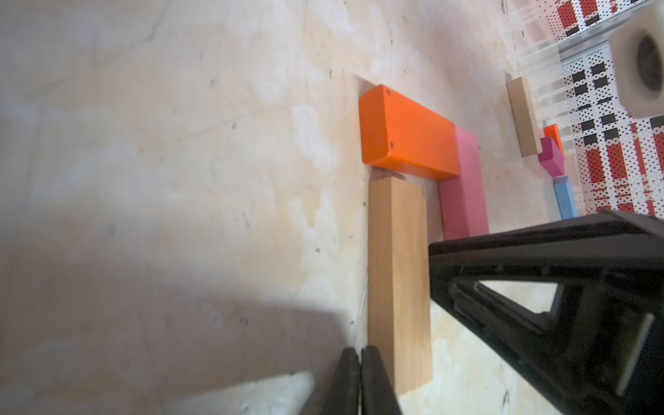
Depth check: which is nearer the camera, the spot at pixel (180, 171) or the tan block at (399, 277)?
the spot at pixel (180, 171)

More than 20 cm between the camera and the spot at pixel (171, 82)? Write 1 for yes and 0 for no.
0

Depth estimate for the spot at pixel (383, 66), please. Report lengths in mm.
about 136 mm

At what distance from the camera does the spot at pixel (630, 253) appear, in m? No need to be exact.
about 0.08 m

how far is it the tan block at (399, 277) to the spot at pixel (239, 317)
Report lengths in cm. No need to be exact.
about 6 cm

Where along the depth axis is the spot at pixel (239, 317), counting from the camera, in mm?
about 79 mm

